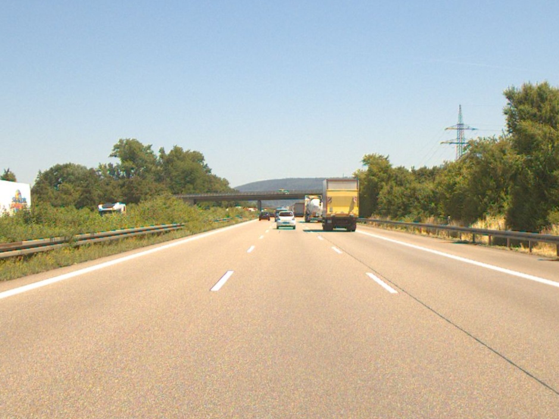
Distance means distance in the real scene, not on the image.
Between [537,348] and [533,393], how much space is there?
2.83 meters

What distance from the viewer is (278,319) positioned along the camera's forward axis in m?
13.7

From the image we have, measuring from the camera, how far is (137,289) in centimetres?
1881

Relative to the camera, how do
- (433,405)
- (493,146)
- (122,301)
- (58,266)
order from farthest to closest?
(493,146) > (58,266) > (122,301) > (433,405)

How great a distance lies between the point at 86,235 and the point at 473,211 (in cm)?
3931

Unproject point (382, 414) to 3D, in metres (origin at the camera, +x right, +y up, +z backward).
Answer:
(0.77, -1.46, -7.20)

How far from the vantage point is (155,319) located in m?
13.7

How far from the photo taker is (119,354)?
10296 mm

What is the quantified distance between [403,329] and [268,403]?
5.15 meters

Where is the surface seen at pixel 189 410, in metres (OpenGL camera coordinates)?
(-0.69, -1.48, -7.44)

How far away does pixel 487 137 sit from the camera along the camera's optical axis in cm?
6583

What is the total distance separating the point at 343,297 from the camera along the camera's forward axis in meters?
17.2

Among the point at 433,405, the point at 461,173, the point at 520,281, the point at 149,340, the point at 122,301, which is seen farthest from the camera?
the point at 461,173

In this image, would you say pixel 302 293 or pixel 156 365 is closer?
pixel 156 365

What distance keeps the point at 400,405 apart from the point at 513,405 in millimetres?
900

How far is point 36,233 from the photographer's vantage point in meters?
25.9

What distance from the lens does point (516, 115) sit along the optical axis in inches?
1955

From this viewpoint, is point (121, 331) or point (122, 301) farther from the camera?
point (122, 301)

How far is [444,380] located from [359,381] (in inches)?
30.9

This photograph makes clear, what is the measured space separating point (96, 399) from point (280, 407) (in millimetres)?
1528

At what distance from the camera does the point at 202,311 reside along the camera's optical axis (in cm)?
1479

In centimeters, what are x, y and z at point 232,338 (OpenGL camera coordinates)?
(-56, -148, -1155)

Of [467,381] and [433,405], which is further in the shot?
[467,381]
